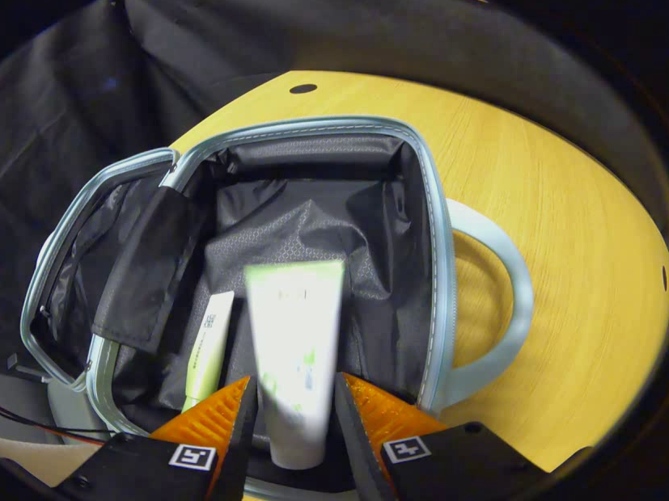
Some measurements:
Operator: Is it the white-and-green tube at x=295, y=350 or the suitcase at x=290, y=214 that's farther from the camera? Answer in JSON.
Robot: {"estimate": "suitcase"}
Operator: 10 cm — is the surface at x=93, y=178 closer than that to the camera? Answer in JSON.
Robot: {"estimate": false}
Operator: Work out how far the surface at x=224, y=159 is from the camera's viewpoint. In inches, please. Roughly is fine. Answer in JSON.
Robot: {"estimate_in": 9}
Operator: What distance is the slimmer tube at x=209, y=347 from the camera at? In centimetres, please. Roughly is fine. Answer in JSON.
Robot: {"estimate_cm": 16}
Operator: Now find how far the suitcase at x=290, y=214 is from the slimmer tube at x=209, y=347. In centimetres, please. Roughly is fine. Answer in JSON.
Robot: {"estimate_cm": 15}
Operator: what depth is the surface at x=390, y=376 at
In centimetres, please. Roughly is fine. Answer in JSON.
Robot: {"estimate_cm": 14}
